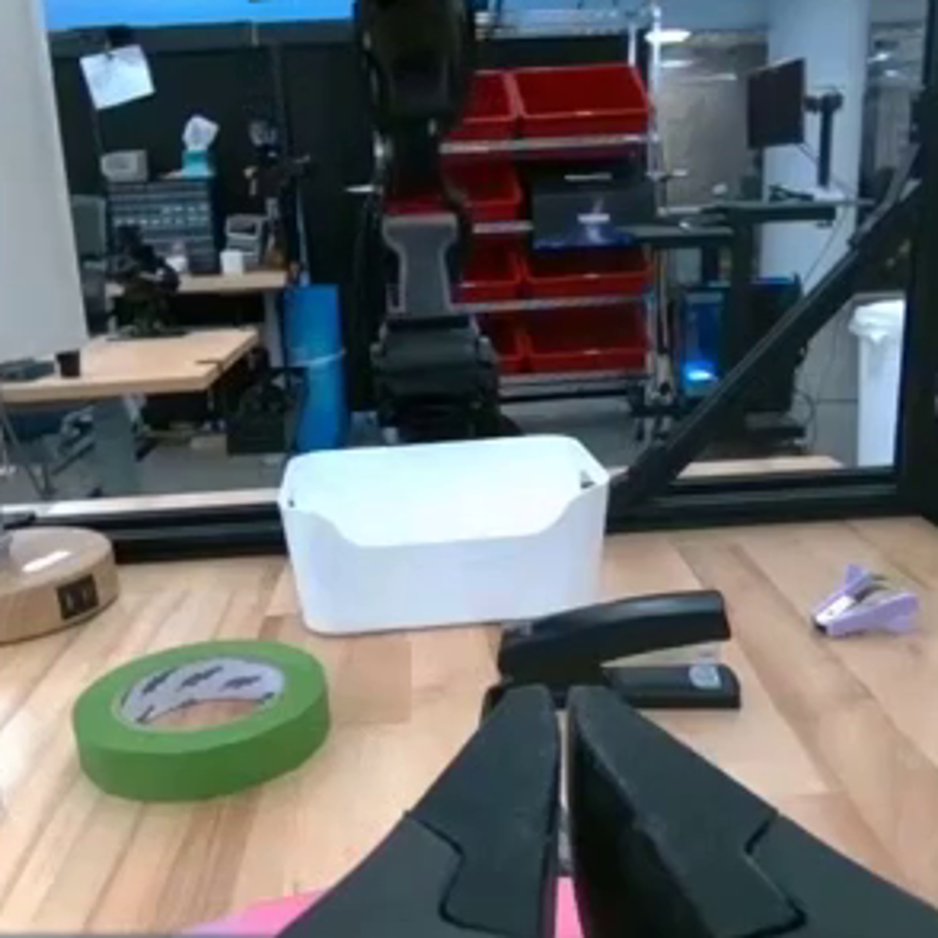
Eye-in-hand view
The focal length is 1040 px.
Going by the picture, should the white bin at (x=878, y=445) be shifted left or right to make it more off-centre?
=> Right
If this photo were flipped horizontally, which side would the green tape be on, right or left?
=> Right
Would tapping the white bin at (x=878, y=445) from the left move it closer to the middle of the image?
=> No
